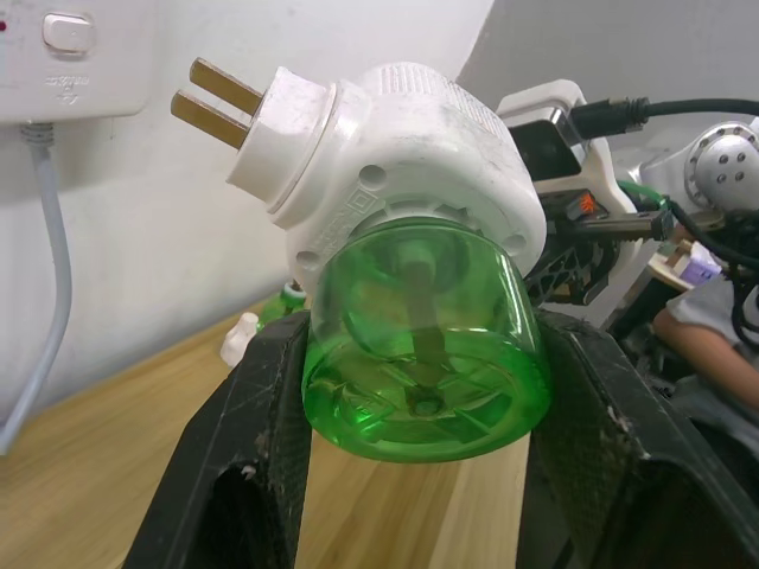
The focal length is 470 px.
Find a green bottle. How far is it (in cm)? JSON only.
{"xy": [425, 370], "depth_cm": 7.6}
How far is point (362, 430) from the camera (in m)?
0.084
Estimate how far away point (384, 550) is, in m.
0.255
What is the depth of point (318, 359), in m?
0.076
